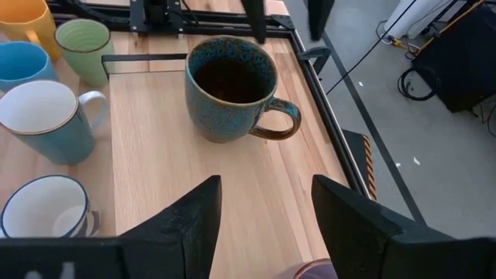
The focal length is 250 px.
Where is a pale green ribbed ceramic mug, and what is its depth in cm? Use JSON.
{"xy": [83, 39], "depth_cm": 46.9}
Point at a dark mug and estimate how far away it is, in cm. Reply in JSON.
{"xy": [231, 70], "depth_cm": 30.3}
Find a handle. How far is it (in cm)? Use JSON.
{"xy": [280, 105], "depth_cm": 27.5}
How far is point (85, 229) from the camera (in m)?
0.318
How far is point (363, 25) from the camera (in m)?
2.510
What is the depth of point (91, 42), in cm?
47.6
